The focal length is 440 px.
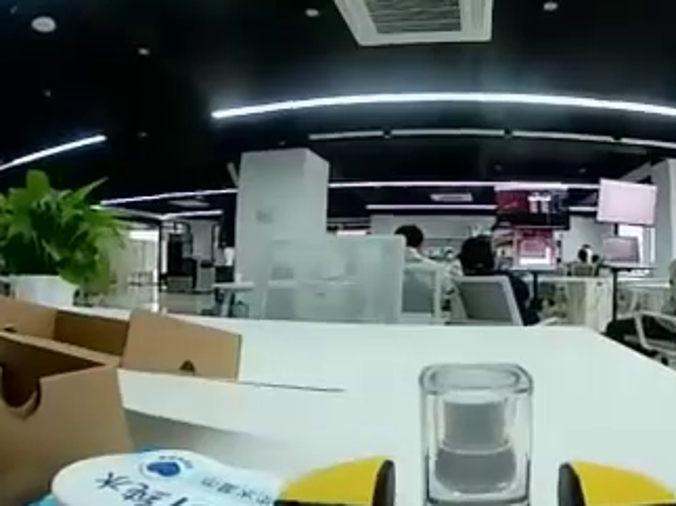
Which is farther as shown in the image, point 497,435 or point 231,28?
point 231,28

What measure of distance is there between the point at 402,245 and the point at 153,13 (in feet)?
8.641

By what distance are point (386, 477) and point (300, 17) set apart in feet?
10.197

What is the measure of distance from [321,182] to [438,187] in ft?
4.600

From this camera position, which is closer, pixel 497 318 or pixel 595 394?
pixel 595 394

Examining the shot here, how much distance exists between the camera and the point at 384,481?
94mm

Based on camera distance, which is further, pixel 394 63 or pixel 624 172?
pixel 624 172

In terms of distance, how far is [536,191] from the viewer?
10.315 feet

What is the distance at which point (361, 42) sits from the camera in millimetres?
2815

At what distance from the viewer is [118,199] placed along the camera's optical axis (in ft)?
17.571

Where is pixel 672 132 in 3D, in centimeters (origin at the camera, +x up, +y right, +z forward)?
(137.7, 348.0, 359.7)

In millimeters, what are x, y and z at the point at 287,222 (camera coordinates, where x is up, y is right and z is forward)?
(349, -593, 5122)

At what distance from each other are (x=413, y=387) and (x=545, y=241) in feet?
10.028

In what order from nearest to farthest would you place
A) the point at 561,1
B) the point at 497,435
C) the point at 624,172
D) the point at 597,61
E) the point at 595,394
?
the point at 497,435, the point at 595,394, the point at 561,1, the point at 597,61, the point at 624,172

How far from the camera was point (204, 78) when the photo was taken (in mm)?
3564

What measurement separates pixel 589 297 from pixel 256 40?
426.0 centimetres

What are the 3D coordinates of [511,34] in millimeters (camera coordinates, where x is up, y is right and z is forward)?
(1574, 1129, 2668)

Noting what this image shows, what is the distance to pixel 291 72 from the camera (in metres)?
3.473

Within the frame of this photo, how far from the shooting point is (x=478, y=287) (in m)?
2.521

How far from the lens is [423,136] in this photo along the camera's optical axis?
14.992 ft

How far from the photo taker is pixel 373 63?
10.788ft

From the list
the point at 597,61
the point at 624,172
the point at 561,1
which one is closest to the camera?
the point at 561,1

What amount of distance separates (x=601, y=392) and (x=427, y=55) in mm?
3169
